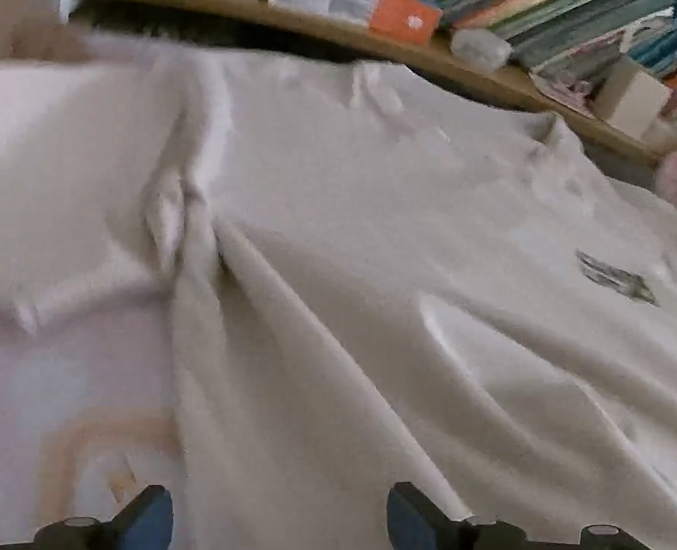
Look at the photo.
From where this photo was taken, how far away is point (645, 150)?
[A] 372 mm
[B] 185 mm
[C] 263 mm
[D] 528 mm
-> D
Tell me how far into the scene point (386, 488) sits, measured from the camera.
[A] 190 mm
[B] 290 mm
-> A
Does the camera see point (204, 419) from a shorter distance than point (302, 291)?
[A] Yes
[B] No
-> A
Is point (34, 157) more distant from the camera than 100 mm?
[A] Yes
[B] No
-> A
